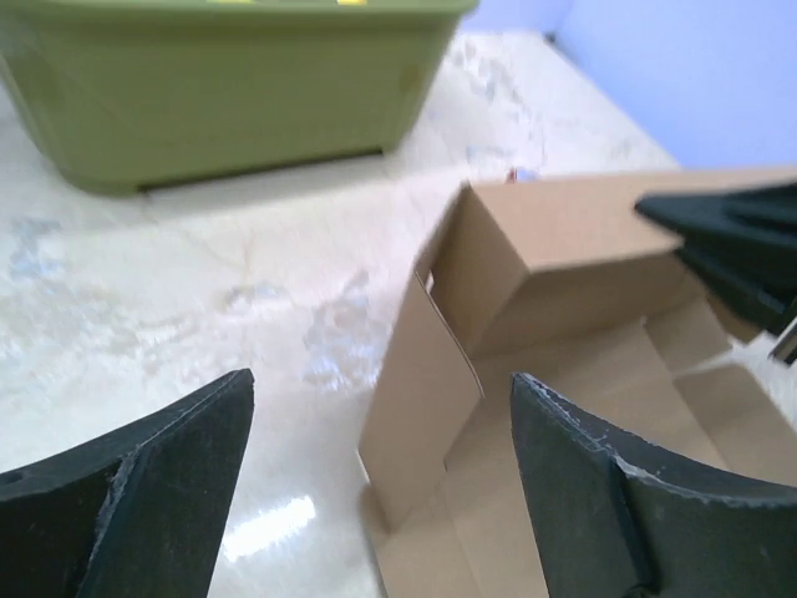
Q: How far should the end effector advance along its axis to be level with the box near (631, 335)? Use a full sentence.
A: Looking down the gripper's axis, the fingertips are behind the box near (631, 335) by 198mm.
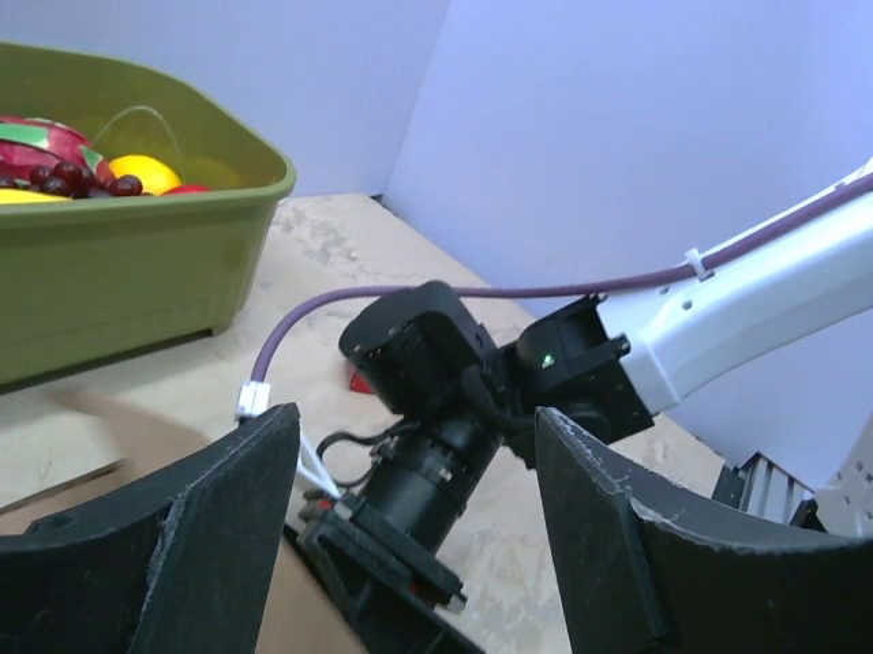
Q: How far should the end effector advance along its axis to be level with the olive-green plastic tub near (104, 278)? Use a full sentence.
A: Looking down the gripper's axis, the fingertips are behind the olive-green plastic tub by 192mm.
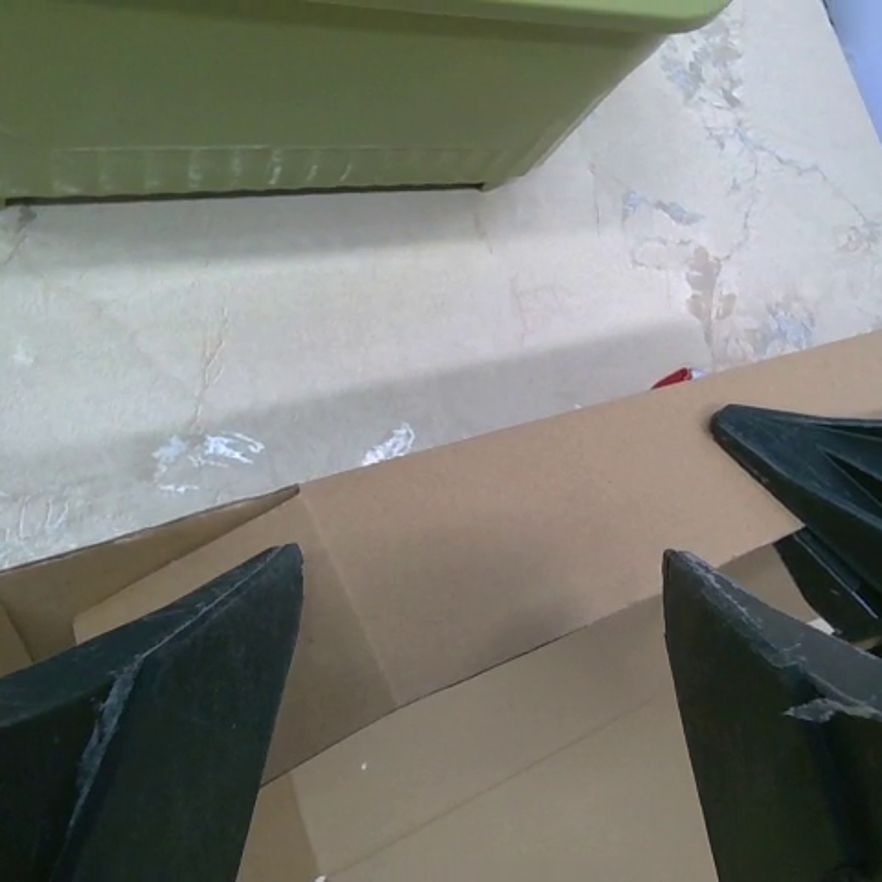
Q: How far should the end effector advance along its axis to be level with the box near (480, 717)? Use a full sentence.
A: Looking down the gripper's axis, the fingertips are behind the box near (480, 717) by 51mm.
